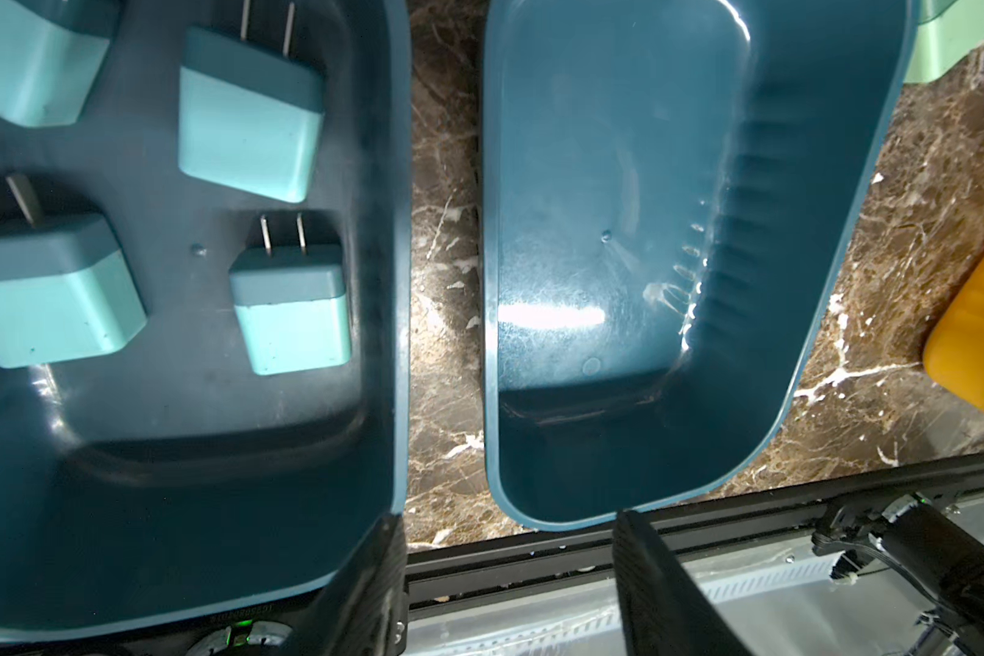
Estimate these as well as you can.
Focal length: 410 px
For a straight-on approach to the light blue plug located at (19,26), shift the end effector 134 mm left and 100 mm up.
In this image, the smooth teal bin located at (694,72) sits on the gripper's right.
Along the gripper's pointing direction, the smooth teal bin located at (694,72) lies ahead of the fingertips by 163 mm.
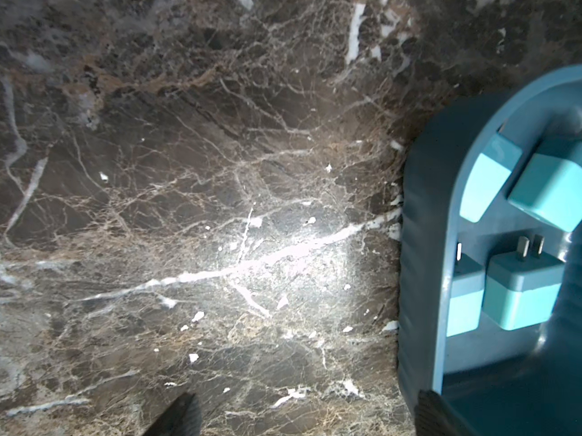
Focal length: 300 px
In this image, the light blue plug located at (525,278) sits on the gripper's right.
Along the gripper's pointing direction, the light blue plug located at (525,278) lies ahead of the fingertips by 103 mm.
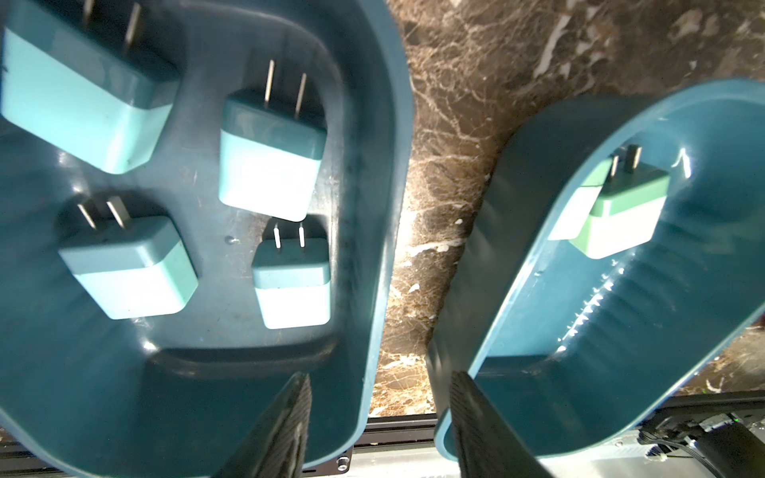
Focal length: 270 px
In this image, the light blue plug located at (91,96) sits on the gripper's left.
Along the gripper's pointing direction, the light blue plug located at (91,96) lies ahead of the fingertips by 43 mm.
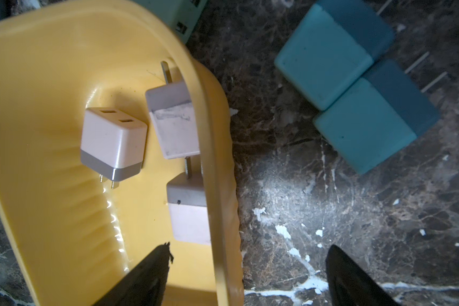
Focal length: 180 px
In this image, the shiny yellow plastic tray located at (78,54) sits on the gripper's left.
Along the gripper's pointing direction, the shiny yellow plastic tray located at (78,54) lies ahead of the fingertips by 63 mm.
